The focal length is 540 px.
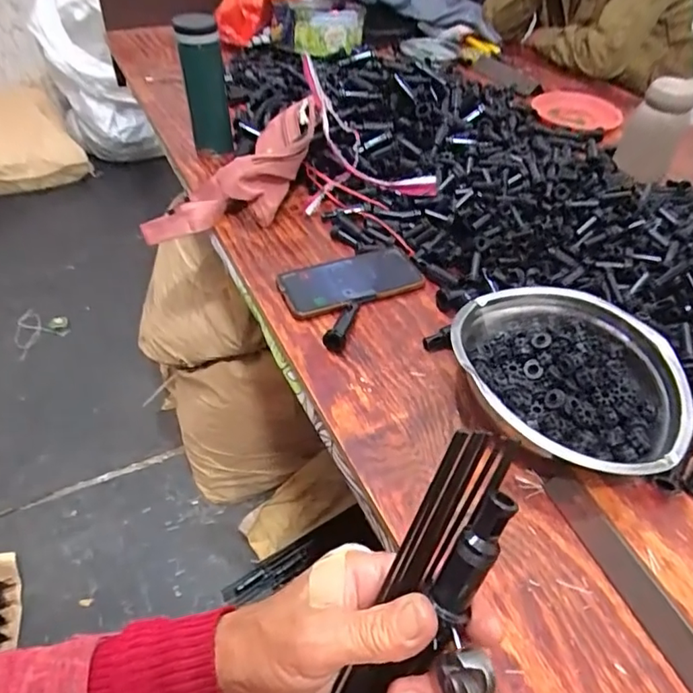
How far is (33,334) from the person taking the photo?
5.606 feet

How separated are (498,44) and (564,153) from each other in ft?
2.39

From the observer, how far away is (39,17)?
2174 millimetres

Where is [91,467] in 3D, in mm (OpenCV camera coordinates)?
(-652, 311, 1373)

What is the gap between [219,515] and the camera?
4.066ft

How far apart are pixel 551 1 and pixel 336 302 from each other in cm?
127.1

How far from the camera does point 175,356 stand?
3.631ft

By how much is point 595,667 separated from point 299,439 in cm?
82.6

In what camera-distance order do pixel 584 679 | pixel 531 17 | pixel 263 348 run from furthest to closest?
pixel 531 17
pixel 263 348
pixel 584 679

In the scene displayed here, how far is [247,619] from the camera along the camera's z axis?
0.26m

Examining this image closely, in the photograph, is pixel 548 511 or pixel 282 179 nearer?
pixel 548 511

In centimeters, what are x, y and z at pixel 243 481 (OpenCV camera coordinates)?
(-23.8, 31.3, 124.5)

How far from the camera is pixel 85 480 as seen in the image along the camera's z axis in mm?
1332

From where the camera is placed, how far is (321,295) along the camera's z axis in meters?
0.62

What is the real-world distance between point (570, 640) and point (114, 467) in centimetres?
124.7

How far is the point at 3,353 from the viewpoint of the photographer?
65.62 inches

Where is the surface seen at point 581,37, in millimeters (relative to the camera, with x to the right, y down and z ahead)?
(554, -728, 1264)

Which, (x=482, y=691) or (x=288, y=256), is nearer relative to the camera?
(x=482, y=691)

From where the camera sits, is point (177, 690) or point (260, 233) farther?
point (260, 233)

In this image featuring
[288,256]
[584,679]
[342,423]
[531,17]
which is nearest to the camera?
[584,679]

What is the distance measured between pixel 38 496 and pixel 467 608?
4.567ft

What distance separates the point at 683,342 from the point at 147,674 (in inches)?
21.11

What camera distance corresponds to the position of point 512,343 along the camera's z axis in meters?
0.55
